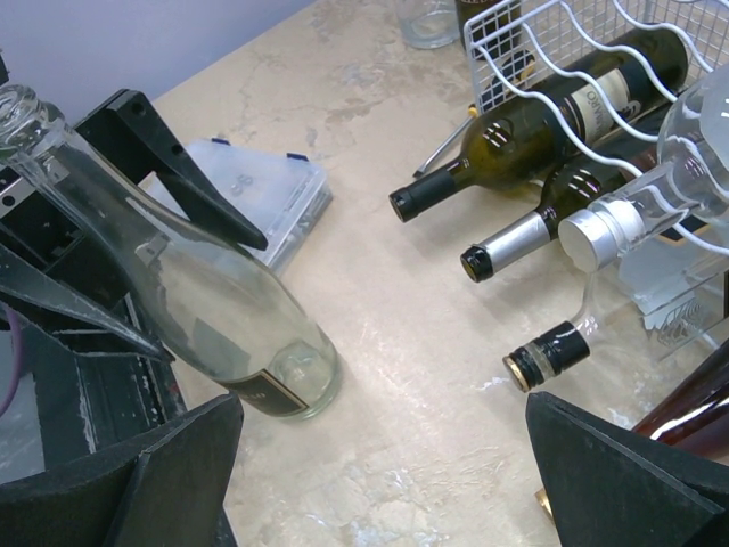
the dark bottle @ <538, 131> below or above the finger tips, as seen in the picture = above
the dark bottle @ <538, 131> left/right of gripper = right
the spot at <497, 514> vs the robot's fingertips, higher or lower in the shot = lower
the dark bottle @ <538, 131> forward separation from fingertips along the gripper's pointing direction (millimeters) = 315
